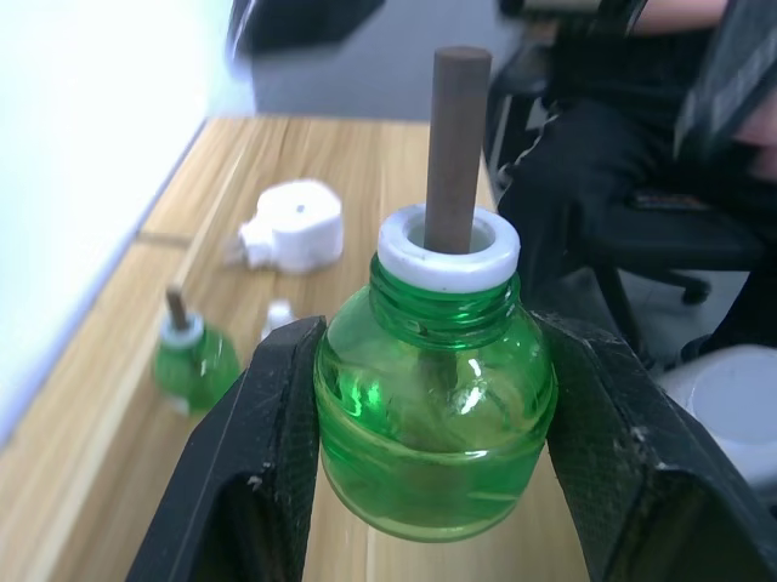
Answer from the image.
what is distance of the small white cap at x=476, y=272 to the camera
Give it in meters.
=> Roughly 0.066 meters.
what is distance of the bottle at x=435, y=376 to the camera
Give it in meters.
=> Roughly 0.073 meters.
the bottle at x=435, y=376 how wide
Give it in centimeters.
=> Roughly 4.0 centimeters.
